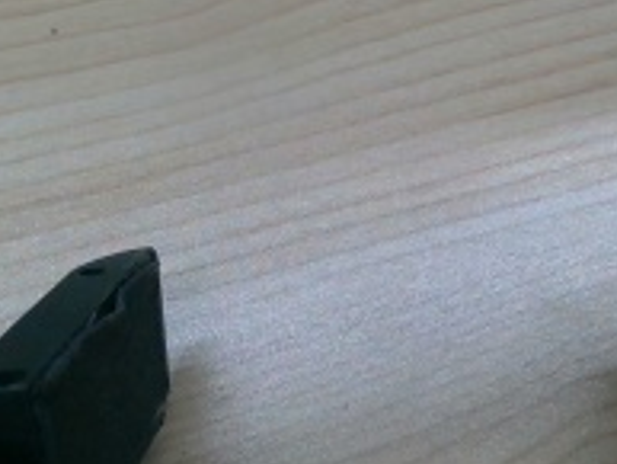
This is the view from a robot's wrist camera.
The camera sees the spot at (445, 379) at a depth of 10.5 cm.
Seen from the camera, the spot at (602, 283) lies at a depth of 11.1 cm.
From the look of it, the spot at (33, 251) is 12.0 cm from the camera.
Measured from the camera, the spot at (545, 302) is 11.0 cm away.
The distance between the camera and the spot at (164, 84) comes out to 13.8 cm.
